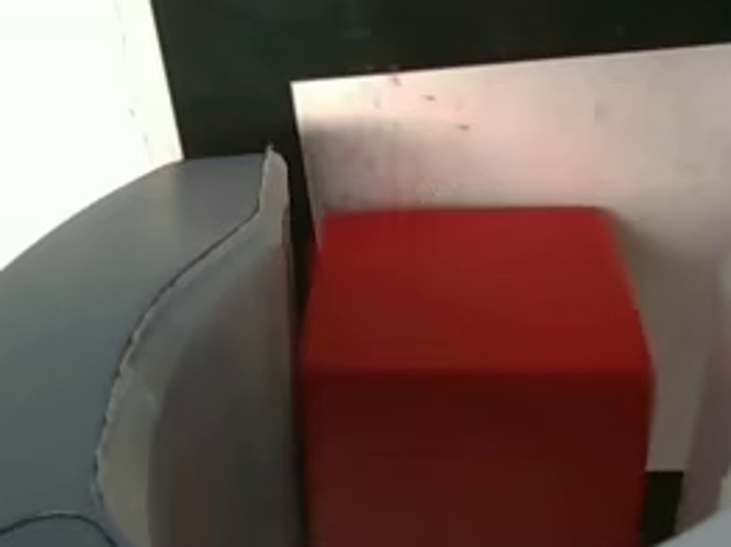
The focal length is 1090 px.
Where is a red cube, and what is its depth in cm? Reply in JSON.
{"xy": [478, 364], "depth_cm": 12.1}
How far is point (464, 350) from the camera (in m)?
0.124
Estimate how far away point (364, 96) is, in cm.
15.4
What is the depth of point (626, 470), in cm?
12.3
